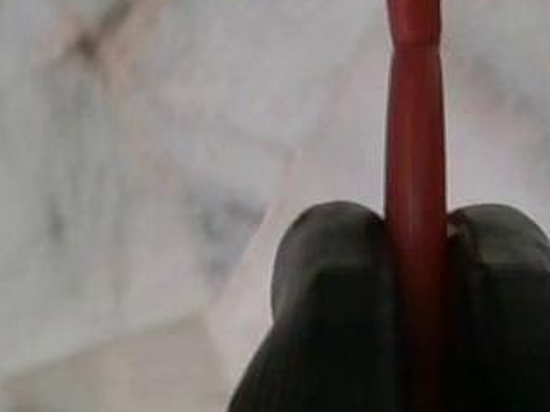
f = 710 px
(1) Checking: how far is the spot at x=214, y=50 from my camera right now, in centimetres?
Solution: It's roughly 68.5 centimetres from the lens.
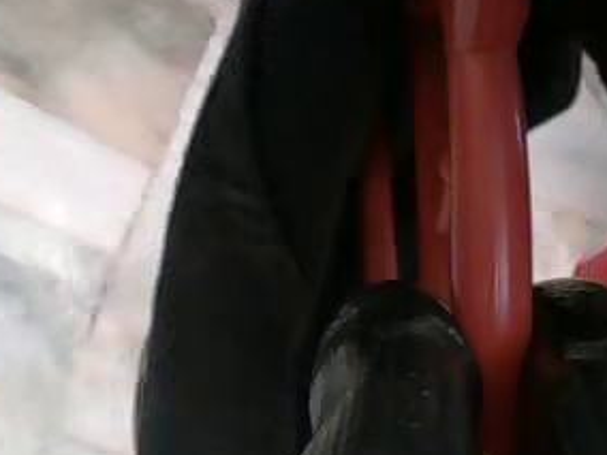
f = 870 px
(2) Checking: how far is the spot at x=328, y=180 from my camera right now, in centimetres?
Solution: It's roughly 12.7 centimetres from the lens.
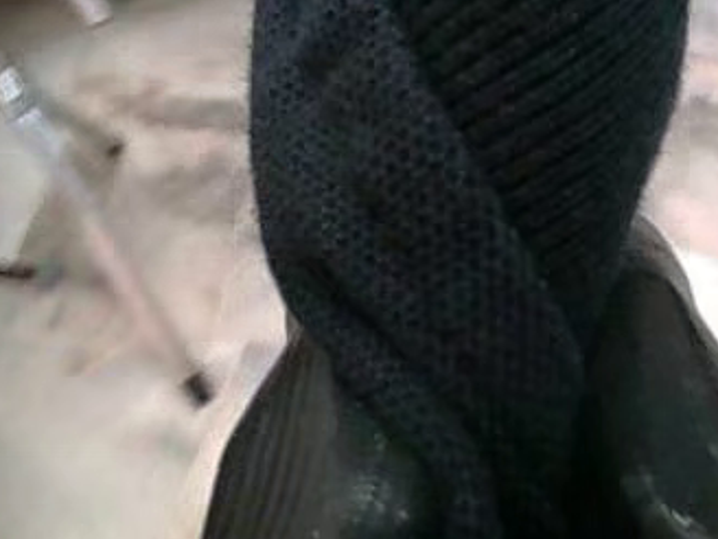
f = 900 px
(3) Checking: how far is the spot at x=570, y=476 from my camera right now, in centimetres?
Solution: It's roughly 6.0 centimetres from the lens.
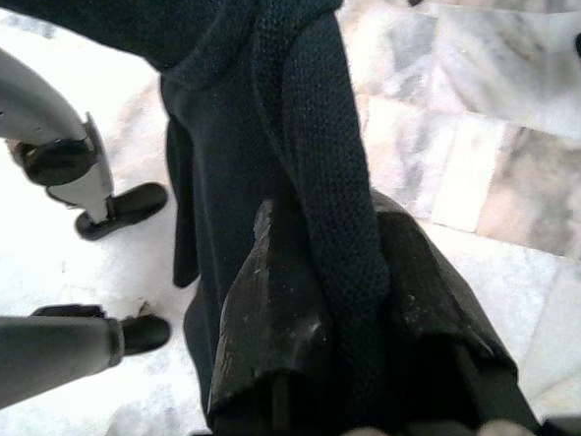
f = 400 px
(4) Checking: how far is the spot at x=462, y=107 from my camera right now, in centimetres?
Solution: It's roughly 91.7 centimetres from the lens.
